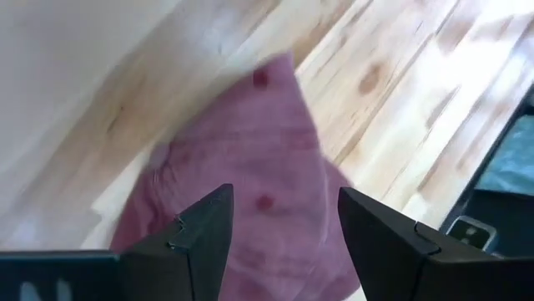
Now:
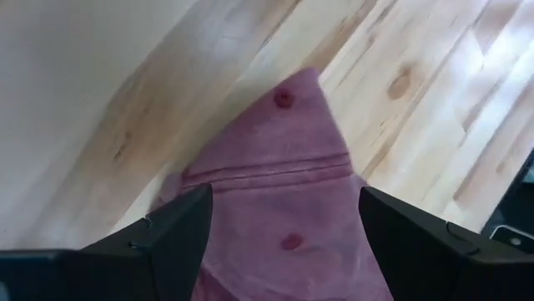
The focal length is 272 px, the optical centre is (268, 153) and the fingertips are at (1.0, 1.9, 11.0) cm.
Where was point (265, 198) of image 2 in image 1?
[243, 165]
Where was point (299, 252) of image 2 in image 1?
[270, 213]
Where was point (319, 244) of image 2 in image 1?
[288, 207]
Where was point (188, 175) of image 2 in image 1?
[177, 142]
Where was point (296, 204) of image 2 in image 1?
[269, 169]
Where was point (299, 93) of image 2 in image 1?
[275, 76]
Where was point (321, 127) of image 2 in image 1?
[293, 105]
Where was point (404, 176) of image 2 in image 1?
[372, 167]
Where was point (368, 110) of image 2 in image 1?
[340, 103]
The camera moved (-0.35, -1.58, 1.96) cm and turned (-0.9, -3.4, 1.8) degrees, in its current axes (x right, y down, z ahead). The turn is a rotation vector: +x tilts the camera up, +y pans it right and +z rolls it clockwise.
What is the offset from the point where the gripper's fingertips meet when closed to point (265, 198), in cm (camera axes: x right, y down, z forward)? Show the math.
Same point in image 1: (243, 165)
Lens distortion: small
With the camera's turn undone = (243, 165) rotated by (0.9, 3.4, -1.8) degrees = (260, 161)
Disparity in y = 161 − 198 = -37 px
Pixels from centre = 161 − 153 = 8 px
Depth = (focal length × move down − pixels from centre × move ahead) / disparity = (272 × (-1.58) − 8 × 1.96) / (-37) = (-429.76 − 15.68) / (-37) = -445.44 / (-37) = 12.0 cm
Right of the camera = (x − centre x) × depth / focal length = (265 − 268) × 12.0 / 272 = -0.1 cm
Down from the camera = (y − centre y) × depth / focal length = (198 − 153) × 12.0 / 272 = 2.0 cm
Offset = (right, down, depth) − fingertips = (-0.1, 2.0, 12.0) − (1.0, 1.9, 11.0) = (-1.1, 0.1, 1.0) cm
If I closed now, would that point be between the fingertips? maybe
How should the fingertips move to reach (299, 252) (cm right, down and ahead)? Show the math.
Same point in image 1: (270, 213)
Lens distortion: small
With the camera's turn undone = (270, 213) rotated by (0.9, 3.4, -1.8) degrees = (288, 208)
Disparity in y = 208 − 252 = -44 px
Pixels from centre = 208 − 153 = 55 px
Depth = (focal length × move down − pixels from centre × move ahead) / disparity = (272 × (-1.58) − 55 × 1.96) / (-44) = (-429.76 − 107.8) / (-44) = -537.56 / (-44) = 12.2 cm
Right of the camera = (x − centre x) × depth / focal length = (299 − 268) × 12.2 / 272 = 1.4 cm
Down from the camera = (y − centre y) × depth / focal length = (252 − 153) × 12.2 / 272 = 4.4 cm
Offset = (right, down, depth) − fingertips = (1.4, 4.4, 12.2) − (1.0, 1.9, 11.0) = (0.4, 2.5, 1.2) cm
If I closed now, would that point be between the fingertips? no
